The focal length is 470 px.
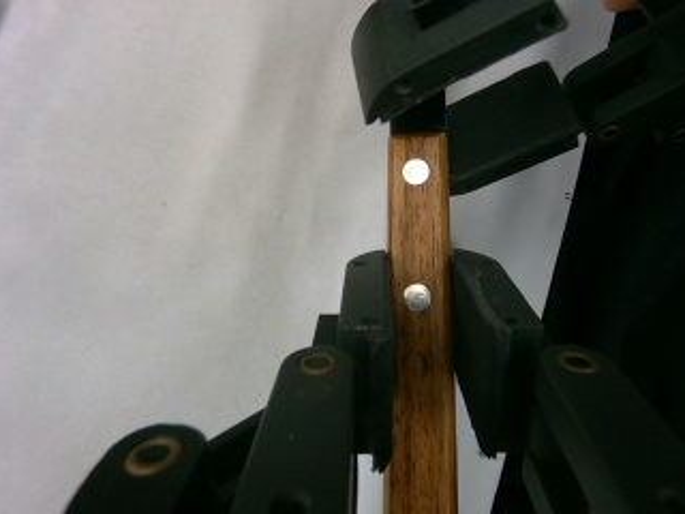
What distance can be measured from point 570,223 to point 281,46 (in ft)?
0.430

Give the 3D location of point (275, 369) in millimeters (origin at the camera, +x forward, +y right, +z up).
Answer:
(164, -23, -39)

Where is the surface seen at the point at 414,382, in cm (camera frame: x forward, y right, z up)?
(8.3, 1.3, -2.3)

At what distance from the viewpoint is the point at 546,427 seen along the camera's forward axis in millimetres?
62

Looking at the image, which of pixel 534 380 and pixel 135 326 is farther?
pixel 135 326

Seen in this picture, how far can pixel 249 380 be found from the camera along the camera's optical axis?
0.534ft

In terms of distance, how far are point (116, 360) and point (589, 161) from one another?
191mm

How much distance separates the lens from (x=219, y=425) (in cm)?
16.1

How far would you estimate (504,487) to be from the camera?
0.167 m

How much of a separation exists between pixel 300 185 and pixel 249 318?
0.051m

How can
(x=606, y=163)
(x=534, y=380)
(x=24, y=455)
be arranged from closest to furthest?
(x=534, y=380) < (x=24, y=455) < (x=606, y=163)

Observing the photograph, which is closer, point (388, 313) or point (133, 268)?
point (388, 313)

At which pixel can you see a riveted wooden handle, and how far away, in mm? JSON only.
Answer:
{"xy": [420, 354], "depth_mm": 84}

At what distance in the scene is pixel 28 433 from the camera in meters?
0.159

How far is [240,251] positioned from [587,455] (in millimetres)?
136

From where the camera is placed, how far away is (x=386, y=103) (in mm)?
79

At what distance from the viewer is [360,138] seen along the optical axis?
0.569ft

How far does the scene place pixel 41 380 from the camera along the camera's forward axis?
0.528 ft
